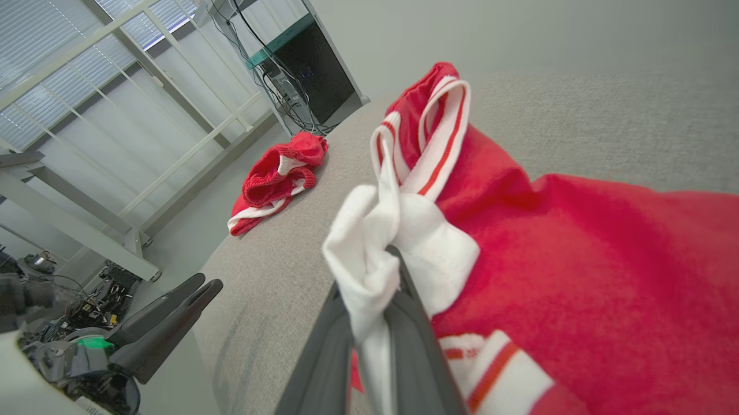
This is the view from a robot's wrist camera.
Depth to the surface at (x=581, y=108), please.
24 centimeters.
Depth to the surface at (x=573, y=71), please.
30 centimeters.
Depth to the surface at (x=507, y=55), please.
58 centimeters.
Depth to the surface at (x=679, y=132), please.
17 centimeters.
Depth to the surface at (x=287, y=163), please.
34 centimeters.
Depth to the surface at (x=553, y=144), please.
22 centimeters.
